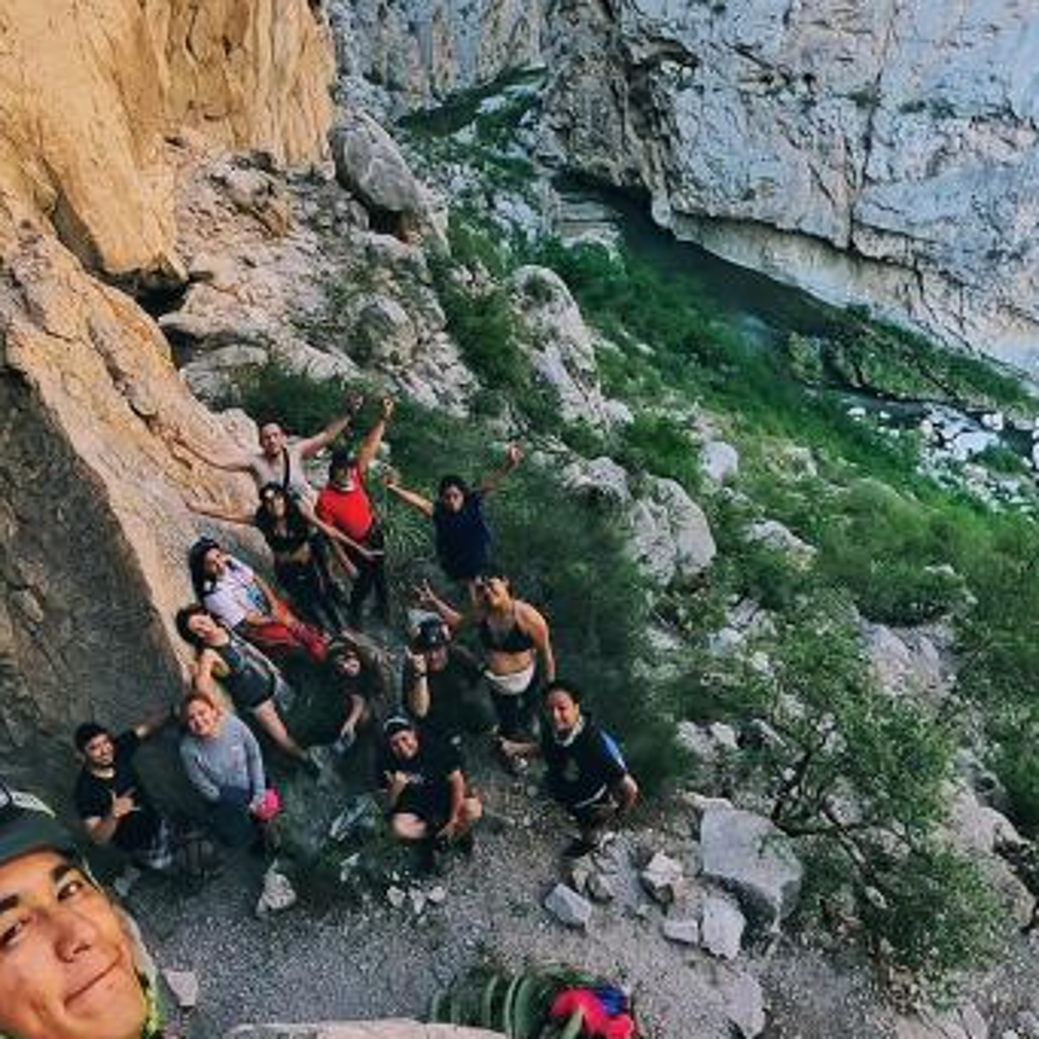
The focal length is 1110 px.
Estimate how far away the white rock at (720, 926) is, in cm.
559.8
